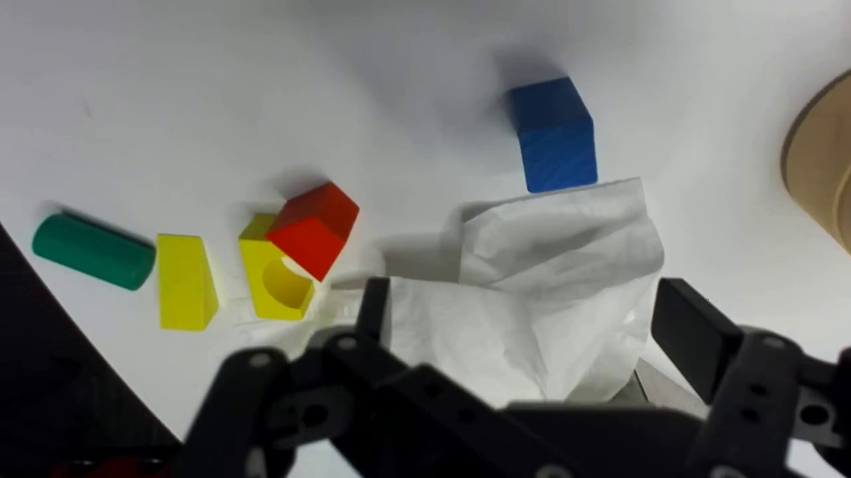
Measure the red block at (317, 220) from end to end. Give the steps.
True size ≈ 4.8 cm
Opposite edges: (292, 259), (339, 189)
Size in pixels = √((339 − 292)² + (259 − 189)²) = 84 px
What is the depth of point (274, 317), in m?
0.299
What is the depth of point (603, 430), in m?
0.090
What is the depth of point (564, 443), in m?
0.086
